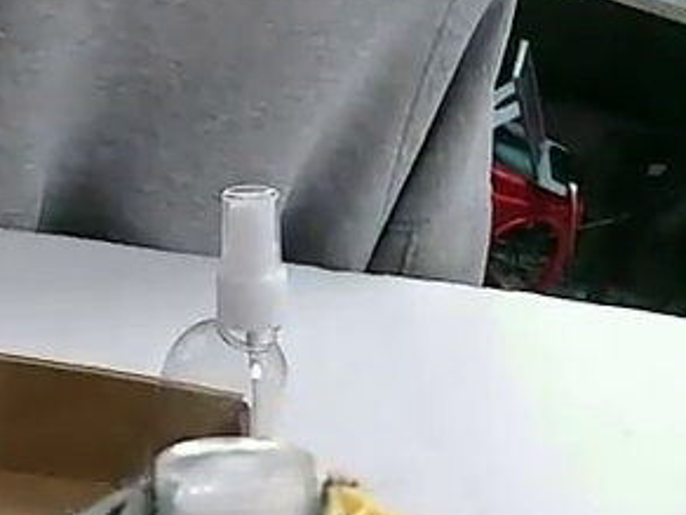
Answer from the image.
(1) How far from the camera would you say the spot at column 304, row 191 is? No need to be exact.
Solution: Roughly 23 inches.
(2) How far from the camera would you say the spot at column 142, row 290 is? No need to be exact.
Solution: Roughly 20 inches.
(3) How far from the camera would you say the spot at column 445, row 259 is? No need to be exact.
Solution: Roughly 25 inches.
